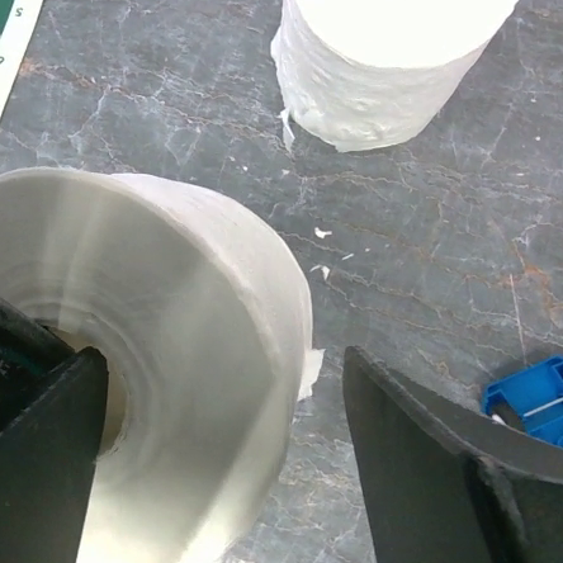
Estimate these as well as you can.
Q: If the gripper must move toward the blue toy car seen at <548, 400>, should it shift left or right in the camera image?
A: right
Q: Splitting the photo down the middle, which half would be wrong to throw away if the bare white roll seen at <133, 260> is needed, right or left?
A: left
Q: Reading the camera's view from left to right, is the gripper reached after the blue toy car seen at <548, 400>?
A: no
